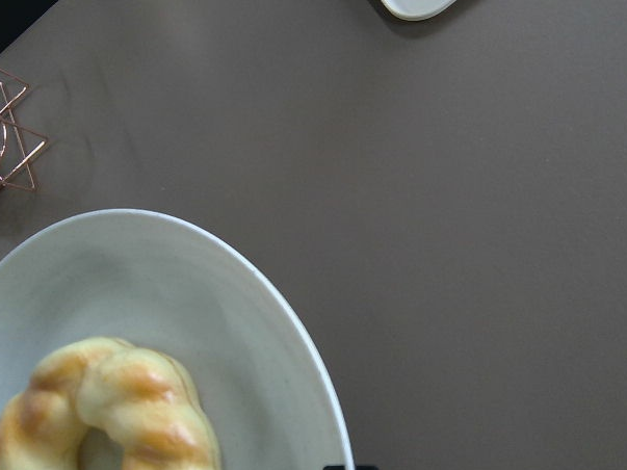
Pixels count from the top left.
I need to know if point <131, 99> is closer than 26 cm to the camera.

No

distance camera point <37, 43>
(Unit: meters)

0.59 m

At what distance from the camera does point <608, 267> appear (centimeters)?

32 cm

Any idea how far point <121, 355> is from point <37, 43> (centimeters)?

54 cm

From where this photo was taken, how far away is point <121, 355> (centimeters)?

21 cm

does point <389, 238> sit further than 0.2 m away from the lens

Yes

